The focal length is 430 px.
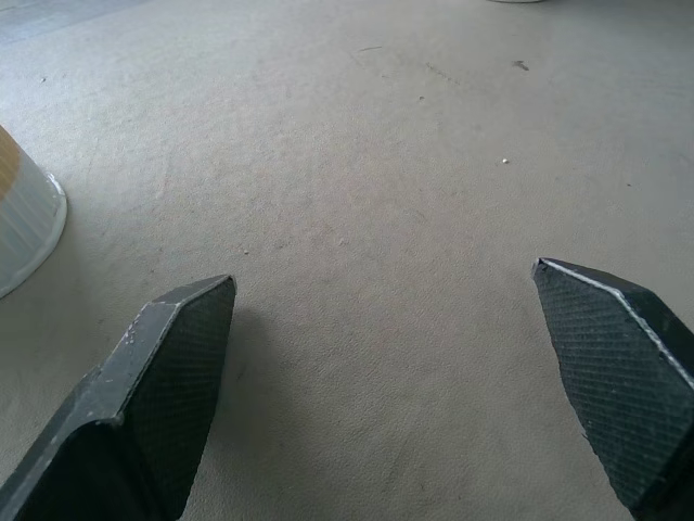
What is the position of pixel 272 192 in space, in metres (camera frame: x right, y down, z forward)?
(-0.023, -0.021, 0.131)

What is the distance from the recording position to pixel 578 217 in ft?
0.41

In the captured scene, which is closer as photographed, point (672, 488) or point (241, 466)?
point (672, 488)

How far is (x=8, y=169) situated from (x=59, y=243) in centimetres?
2.3

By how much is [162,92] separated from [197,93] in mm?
15

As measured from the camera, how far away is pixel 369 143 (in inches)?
5.73

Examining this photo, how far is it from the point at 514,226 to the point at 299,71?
0.360 feet

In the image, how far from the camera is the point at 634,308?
6.7 cm

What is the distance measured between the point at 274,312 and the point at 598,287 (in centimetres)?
7.0

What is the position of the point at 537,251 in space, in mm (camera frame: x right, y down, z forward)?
(52, -3, 116)

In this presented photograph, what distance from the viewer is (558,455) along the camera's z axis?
0.278 ft

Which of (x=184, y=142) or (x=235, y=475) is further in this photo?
(x=184, y=142)

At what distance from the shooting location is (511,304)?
106 mm

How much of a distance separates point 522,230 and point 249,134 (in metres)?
0.10

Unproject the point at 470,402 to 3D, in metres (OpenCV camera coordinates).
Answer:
(0.026, 0.030, 0.091)

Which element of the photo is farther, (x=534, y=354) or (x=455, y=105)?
(x=455, y=105)

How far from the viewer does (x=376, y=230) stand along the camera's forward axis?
12.1 cm

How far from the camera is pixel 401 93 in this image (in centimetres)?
16.6

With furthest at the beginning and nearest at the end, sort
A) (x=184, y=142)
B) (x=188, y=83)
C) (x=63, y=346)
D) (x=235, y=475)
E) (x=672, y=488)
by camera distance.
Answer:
(x=188, y=83), (x=184, y=142), (x=63, y=346), (x=235, y=475), (x=672, y=488)

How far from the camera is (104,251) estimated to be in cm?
12.0

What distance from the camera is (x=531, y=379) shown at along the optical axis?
0.09m

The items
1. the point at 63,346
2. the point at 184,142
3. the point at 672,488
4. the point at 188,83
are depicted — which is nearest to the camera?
the point at 672,488

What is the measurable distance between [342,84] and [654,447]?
15.3 centimetres
